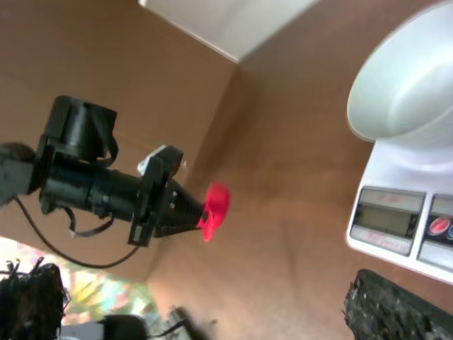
Compute the distance between the fingertips and the scale at pixel (432, 221). Give it in mm. Number only.
Answer: 230
